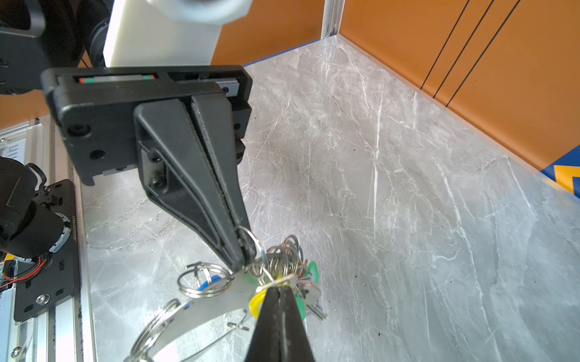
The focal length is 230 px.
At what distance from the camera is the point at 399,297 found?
0.316 metres

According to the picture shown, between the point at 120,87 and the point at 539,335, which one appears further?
the point at 539,335

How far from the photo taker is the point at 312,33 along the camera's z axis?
2.325 feet

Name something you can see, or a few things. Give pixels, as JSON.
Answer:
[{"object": "yellow tag", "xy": [255, 303]}, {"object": "blue tag", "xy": [206, 284]}, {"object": "flat grey hoop", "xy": [213, 305]}]

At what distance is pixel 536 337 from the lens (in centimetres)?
30.1

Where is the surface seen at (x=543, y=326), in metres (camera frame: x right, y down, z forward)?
(0.310, 0.166, 0.308)

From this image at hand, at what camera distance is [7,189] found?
0.794 ft

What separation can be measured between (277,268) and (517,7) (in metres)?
0.561

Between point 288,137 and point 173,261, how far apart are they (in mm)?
282

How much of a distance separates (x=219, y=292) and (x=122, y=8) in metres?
0.111

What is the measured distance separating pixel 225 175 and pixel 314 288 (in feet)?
0.248

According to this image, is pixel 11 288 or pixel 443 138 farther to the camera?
pixel 443 138

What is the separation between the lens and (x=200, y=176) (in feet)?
0.333

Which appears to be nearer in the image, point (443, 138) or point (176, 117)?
point (176, 117)

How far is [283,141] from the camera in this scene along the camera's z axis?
0.451 metres

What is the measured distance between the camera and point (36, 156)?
415 mm

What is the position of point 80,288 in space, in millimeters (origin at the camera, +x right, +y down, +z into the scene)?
(-286, 137, 306)

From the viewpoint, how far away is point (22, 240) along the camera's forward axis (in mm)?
279
